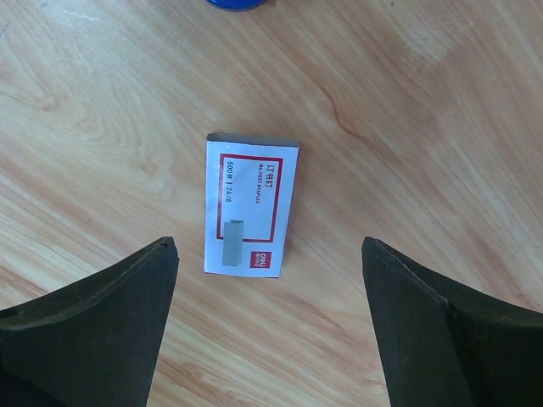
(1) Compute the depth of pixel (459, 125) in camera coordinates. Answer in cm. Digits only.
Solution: 16.1
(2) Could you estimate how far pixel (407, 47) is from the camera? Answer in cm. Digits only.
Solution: 14.6
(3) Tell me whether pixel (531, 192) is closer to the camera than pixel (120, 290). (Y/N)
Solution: N
